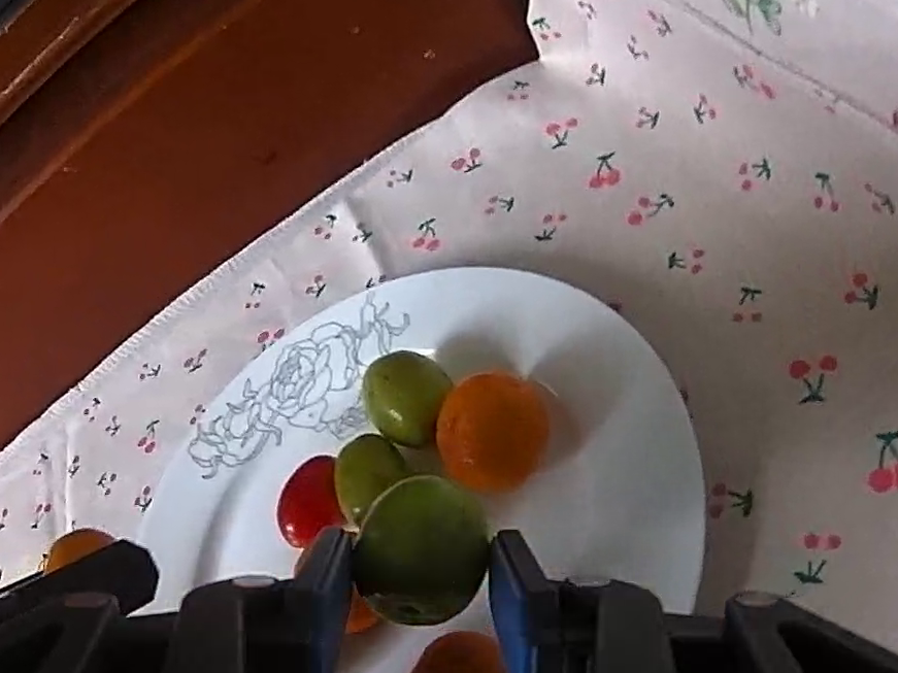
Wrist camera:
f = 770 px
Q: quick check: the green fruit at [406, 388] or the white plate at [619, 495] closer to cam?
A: Between the green fruit at [406, 388] and the white plate at [619, 495], the lens is nearest to the white plate.
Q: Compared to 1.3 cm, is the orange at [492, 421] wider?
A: yes
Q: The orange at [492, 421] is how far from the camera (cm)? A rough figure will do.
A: Relative to the camera, the orange at [492, 421] sits at a depth of 21 cm.
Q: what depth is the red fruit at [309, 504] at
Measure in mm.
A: Along the camera's viewing axis, the red fruit at [309, 504] is 238 mm out.
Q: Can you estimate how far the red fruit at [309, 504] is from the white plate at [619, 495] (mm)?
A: Going straight from the white plate at [619, 495] to the red fruit at [309, 504] covers 97 mm.
